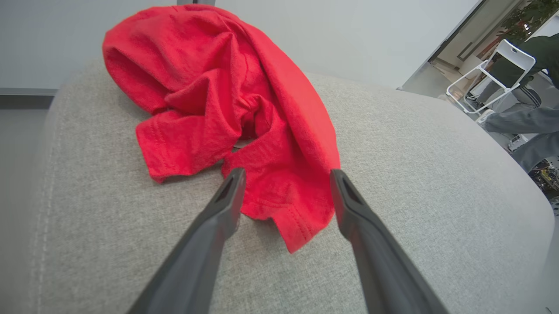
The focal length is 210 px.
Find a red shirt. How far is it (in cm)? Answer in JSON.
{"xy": [210, 87], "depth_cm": 15.6}
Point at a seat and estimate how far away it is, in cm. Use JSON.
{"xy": [415, 152], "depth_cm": 35.6}
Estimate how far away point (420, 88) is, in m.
2.407
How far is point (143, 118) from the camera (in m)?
0.199
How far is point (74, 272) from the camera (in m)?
0.129
